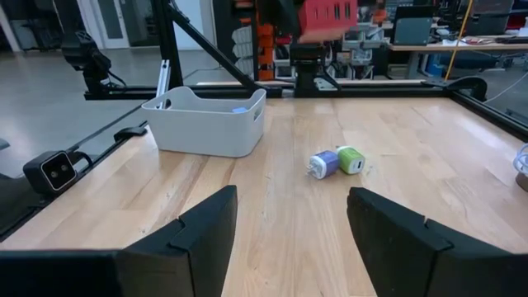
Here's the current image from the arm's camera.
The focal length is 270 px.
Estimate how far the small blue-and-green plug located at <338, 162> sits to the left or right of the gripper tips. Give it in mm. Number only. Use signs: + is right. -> 95
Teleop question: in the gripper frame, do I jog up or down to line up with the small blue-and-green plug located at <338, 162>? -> down
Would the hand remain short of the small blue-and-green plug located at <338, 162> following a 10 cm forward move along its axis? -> yep
